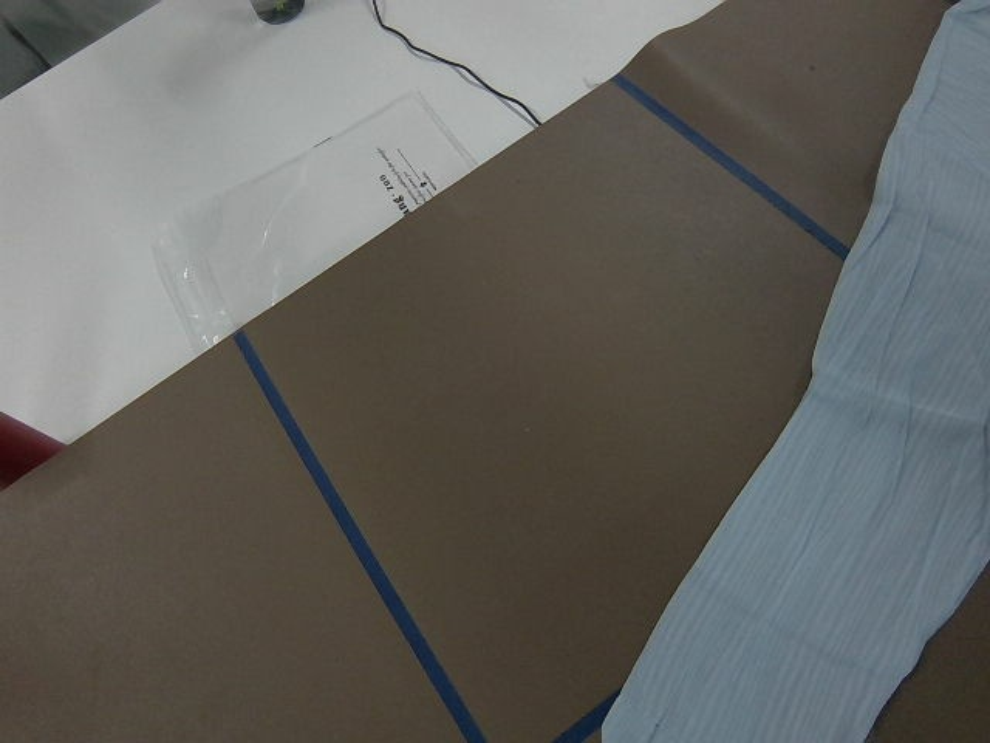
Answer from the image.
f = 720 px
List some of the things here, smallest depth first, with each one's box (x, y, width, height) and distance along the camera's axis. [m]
1. light blue striped cloth: [603, 0, 387, 743], 0.436 m
2. dark red object: [0, 412, 65, 77], 0.612 m
3. clear plastic bag: [153, 93, 322, 258], 0.777 m

